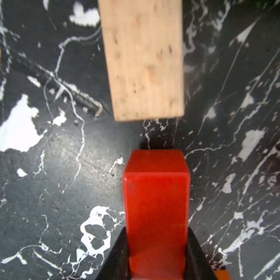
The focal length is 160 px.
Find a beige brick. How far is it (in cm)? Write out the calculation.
Location: (145, 59)
Edge pixels: (106, 60), (183, 58)
Apparent size = sqrt((183 - 106)^2 + (60 - 58)^2) = 77 px
Actual size ≈ 3.1 cm
Depth = focal length * actual size / apparent size = 160 * 3.1 / 77 = 6.4 cm
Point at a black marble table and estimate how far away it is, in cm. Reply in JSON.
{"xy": [19, 187], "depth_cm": 10.8}
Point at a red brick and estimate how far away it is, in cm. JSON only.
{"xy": [157, 193], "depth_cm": 7.1}
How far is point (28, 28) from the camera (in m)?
0.084
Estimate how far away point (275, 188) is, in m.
0.111
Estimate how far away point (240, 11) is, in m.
0.083
